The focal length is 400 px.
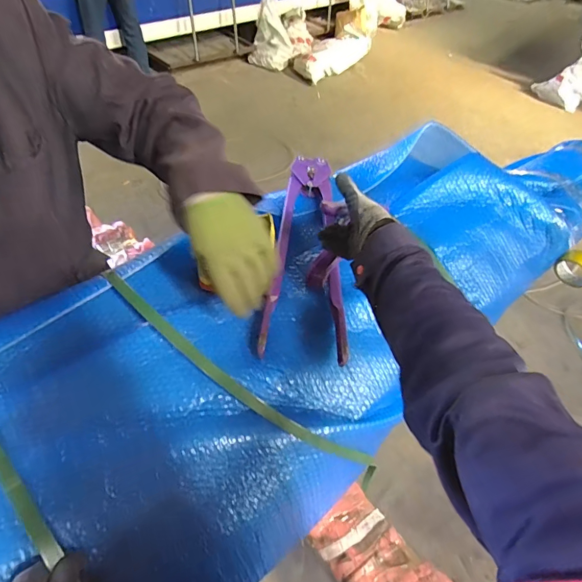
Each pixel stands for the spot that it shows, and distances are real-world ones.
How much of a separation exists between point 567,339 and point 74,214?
191.5cm

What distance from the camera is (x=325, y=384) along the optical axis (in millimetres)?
591

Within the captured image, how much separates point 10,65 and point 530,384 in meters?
0.632

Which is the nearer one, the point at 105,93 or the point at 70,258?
the point at 105,93

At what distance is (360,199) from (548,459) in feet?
1.257

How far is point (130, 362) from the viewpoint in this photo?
53.1cm

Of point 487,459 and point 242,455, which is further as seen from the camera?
point 242,455

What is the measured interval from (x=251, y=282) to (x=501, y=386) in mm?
306

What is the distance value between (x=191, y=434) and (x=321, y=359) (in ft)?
0.691

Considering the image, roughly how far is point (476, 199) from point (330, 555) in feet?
2.464

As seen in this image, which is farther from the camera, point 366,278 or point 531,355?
point 531,355

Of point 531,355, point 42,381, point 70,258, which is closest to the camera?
point 42,381

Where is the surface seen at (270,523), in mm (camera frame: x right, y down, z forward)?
(-27, 299, 516)

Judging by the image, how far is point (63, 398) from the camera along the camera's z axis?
0.495 m

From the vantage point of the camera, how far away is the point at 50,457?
1.487ft

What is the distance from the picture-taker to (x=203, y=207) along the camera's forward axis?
453 mm

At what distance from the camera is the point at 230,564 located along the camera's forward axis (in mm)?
495

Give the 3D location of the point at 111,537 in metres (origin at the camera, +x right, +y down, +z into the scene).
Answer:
(-0.198, 0.271, 0.443)

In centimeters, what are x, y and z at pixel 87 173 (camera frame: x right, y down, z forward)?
(-102.7, -59.2, 202.2)

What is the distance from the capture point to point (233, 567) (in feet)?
1.636

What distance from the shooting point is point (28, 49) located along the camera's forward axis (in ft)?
1.555

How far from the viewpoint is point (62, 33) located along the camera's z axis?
20.31 inches

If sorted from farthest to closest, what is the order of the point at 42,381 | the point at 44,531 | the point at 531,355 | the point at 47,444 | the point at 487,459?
the point at 531,355
the point at 42,381
the point at 47,444
the point at 44,531
the point at 487,459
